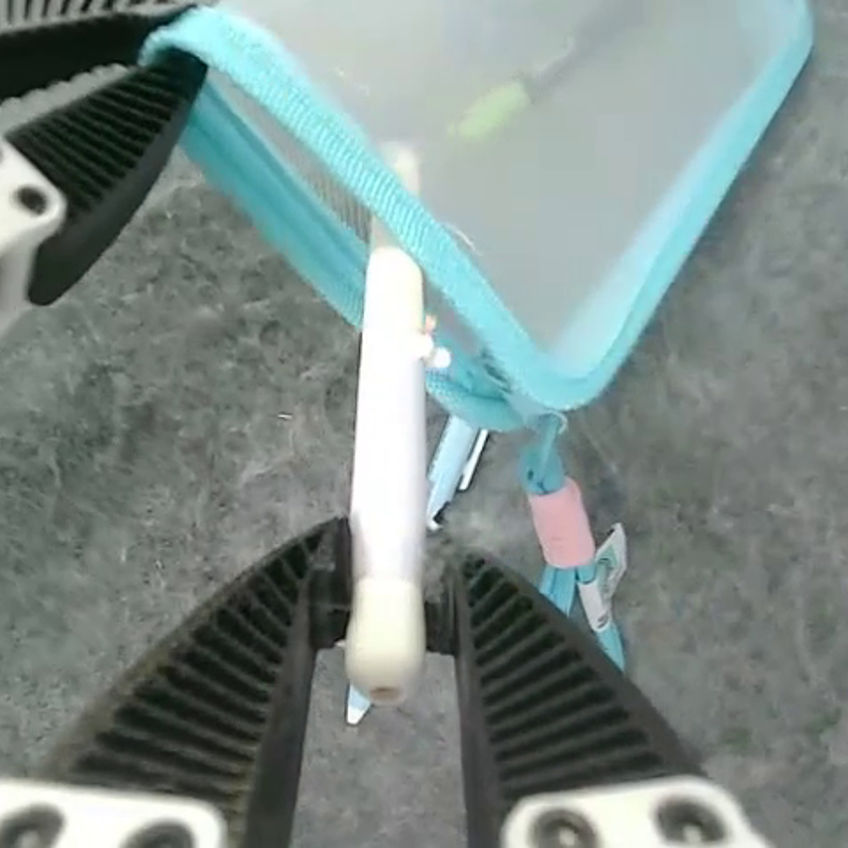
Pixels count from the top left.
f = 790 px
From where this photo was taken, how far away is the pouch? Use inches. The camera is separated from the pouch by 9.6 inches.
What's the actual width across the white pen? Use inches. The white pen is approximately 0.5 inches in width.
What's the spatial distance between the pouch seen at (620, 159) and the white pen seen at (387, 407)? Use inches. The white pen lies at a distance from the pouch of about 5.5 inches.
